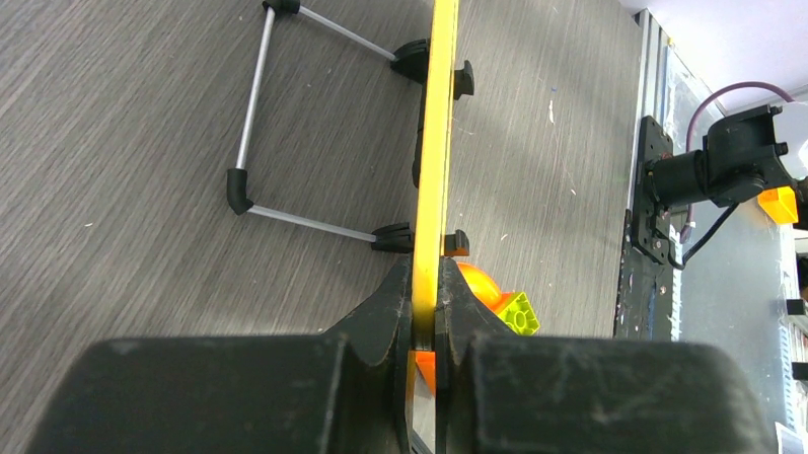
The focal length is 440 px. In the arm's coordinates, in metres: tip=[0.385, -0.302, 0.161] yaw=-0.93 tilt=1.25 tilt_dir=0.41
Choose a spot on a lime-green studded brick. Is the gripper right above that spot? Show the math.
Lime-green studded brick: pixel (514, 312)
Where the gripper would land: (288, 302)
Error right in the picture ≈ 0.163 m
Error up in the picture ≈ 0.001 m
Picture right, in the arm's axes = (cos(yaw), sin(yaw)) = (cos(-0.93), sin(-0.93)) = (0.598, -0.802)
Picture up, in the arm's axes = (-sin(yaw), cos(yaw)) = (0.802, 0.598)
Move = error right × picture right + error up × picture up = 0.163 × (0.598, -0.802) + 0.001 × (0.802, 0.598) = (0.098, -0.130) m
Goal = tip + move = (0.385, -0.302) + (0.098, -0.130) = (0.483, -0.432) m
Length of the move = √(0.098² + (-0.130)²) = 0.163 m
Lined up (within 0.02 m)? 0.163 ≥ 0.02, so no
